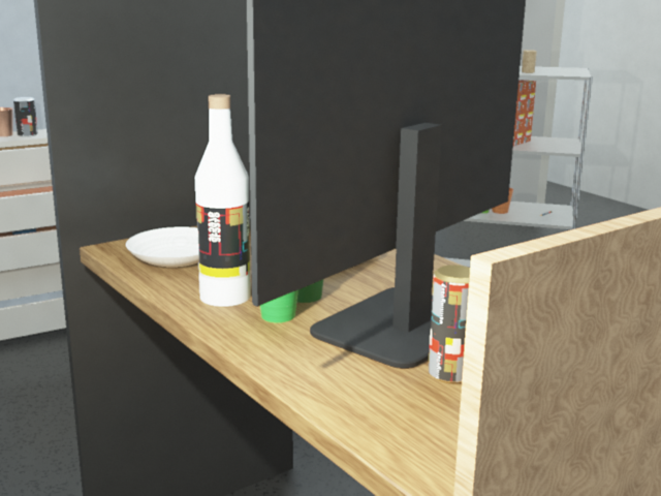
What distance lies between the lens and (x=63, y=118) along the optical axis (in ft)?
4.653

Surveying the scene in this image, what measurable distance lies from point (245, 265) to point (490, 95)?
0.431 metres

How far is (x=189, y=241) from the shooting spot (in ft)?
4.658

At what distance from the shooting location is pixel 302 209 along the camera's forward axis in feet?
2.911

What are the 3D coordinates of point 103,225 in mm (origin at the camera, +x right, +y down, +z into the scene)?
(-434, -43, 1519)

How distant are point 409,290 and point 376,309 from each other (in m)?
0.104

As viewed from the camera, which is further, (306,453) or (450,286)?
(306,453)

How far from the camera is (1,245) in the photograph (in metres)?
2.472

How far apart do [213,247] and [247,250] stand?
54 millimetres

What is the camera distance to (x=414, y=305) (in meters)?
1.073

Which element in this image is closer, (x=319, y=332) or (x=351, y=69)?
(x=351, y=69)

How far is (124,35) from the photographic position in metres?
1.446

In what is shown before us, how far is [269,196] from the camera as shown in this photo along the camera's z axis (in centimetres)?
84.0

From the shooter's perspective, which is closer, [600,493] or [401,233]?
[600,493]

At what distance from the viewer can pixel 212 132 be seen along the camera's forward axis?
1121 mm

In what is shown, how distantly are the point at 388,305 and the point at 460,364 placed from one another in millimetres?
230

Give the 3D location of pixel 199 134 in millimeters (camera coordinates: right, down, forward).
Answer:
(-260, -226, 1591)
